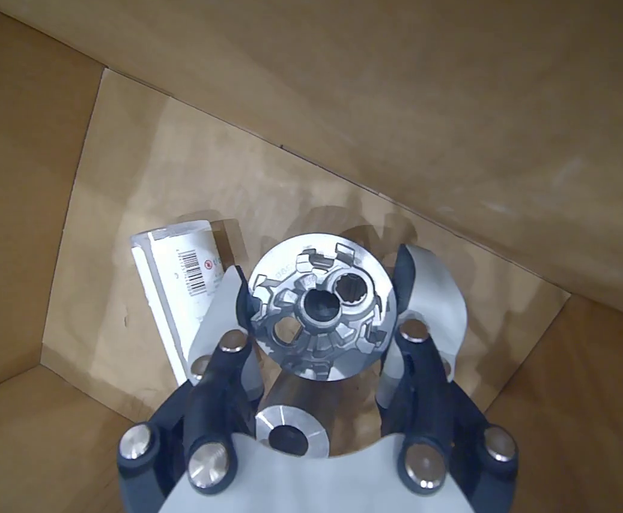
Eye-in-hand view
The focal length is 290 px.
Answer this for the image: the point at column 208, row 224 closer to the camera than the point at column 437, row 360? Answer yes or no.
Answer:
no
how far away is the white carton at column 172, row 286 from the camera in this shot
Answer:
14.7 centimeters
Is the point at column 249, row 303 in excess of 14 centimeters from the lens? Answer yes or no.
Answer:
no
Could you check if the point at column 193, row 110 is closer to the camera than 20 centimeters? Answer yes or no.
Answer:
yes
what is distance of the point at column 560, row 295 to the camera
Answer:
14.3 centimeters
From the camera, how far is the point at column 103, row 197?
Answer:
18.0 centimeters
